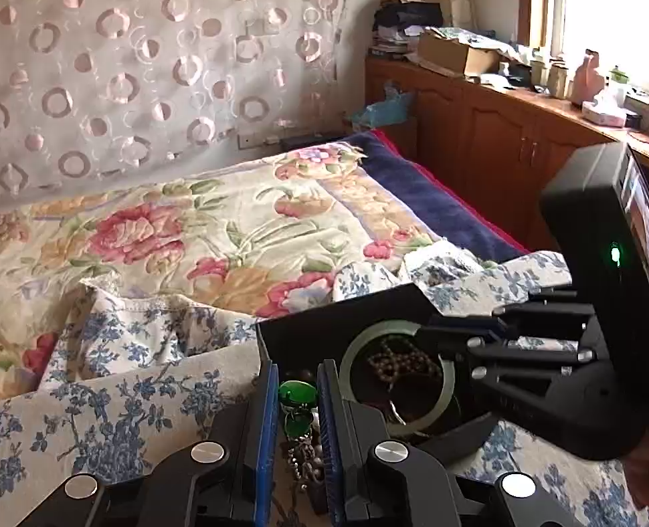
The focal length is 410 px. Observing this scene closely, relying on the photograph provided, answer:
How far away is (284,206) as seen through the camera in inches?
44.42

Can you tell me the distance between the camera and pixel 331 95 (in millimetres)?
2093

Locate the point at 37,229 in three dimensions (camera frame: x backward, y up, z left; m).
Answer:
(-1.008, 0.107, 0.852)

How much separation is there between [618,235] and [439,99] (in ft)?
5.96

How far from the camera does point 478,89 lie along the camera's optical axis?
1489 millimetres

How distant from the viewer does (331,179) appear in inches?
49.68

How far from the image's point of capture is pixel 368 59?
2.06m

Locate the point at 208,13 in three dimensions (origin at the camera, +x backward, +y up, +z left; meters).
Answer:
(-1.613, 1.172, 0.522)

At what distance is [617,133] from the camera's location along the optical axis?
1.06 metres

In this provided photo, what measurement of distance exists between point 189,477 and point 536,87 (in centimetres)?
190.0

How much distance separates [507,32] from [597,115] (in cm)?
83.3

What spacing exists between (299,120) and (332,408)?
7.028 ft

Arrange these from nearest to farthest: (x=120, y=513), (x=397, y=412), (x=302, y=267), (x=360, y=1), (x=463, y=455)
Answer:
(x=120, y=513) → (x=463, y=455) → (x=397, y=412) → (x=302, y=267) → (x=360, y=1)

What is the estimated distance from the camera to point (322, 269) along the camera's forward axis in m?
0.89

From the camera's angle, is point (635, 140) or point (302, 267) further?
point (635, 140)

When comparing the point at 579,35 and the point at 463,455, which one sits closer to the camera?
the point at 463,455

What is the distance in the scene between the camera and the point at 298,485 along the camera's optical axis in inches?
9.44
